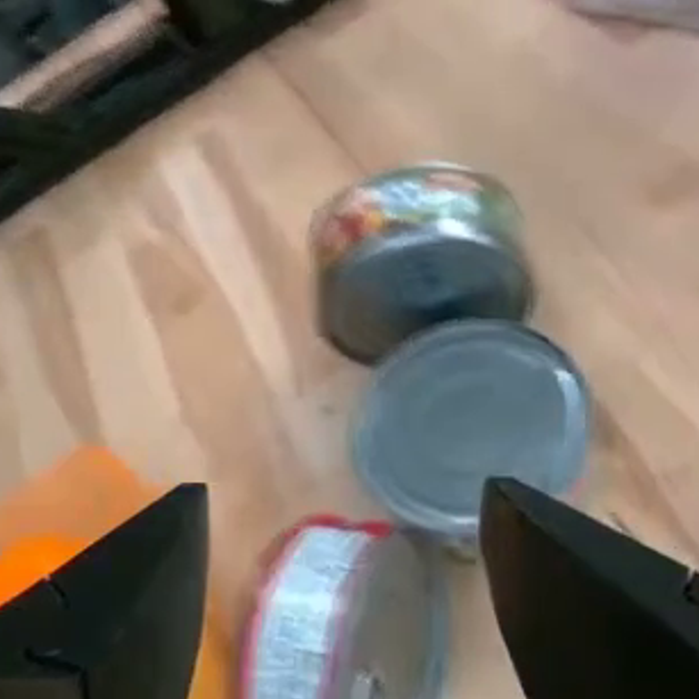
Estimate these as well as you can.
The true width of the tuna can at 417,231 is eight centimetres.
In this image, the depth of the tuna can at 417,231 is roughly twenty-five centimetres.
